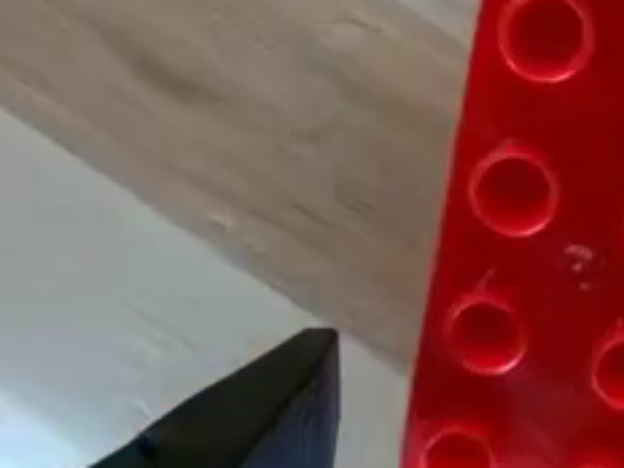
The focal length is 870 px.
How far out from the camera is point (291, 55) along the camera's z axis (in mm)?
121

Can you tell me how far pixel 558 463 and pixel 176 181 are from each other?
0.224 ft

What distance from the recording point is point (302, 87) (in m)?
0.12

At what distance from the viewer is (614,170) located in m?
0.09

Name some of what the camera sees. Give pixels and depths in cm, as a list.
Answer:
- oblong red block [603,243]: 8.8 cm

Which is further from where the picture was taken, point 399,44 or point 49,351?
point 49,351

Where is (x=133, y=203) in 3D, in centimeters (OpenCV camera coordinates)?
(-2.6, -0.5, 13.6)

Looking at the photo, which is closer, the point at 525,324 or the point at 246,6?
the point at 525,324

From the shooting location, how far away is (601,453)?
9.4 centimetres

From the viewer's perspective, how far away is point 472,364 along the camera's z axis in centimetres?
9.6

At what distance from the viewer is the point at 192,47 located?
126mm

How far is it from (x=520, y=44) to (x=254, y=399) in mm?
44

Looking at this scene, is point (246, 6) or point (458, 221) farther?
point (246, 6)

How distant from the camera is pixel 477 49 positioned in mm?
89

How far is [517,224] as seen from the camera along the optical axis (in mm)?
91

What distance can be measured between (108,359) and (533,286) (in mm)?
78

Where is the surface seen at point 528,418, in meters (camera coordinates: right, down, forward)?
(0.025, 0.021, 0.097)

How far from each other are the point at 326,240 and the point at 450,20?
0.118 ft
